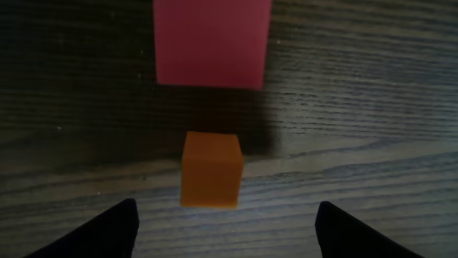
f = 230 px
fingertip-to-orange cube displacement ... left by 0.6 centimeters; up by 2.2 centimeters; forward by 1.3 centimeters
